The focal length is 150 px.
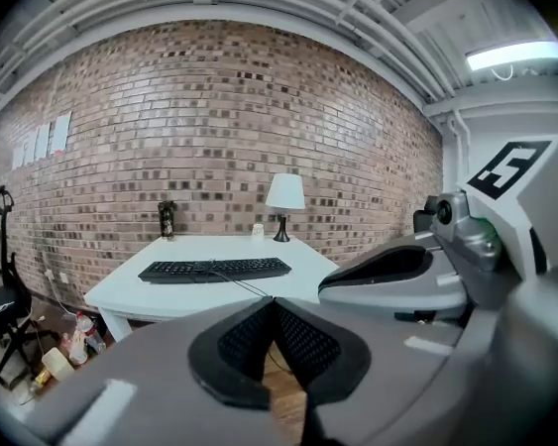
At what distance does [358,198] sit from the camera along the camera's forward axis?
114.5 cm

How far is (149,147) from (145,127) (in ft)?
0.441

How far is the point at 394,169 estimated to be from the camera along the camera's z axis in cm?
125.8

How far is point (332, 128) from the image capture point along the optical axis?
3.167ft

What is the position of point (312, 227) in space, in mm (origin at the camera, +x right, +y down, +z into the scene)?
(239, 31, 1050)

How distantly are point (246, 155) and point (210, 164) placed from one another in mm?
212

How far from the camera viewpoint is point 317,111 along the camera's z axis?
908mm

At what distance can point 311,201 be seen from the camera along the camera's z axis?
3.318 feet

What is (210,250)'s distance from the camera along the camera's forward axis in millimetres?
624

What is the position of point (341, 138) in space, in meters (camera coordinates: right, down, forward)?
(0.473, -0.637, 1.002)

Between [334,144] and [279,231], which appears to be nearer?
[279,231]

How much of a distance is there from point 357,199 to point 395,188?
60.0 centimetres

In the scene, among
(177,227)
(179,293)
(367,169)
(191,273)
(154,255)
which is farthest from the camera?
(367,169)

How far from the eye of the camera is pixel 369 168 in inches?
44.72

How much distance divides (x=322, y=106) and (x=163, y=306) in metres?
1.355

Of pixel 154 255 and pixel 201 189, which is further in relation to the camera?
pixel 201 189

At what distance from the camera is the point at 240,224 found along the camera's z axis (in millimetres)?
887

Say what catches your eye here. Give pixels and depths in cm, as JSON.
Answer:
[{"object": "keyboard", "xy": [215, 270], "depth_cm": 41.3}]
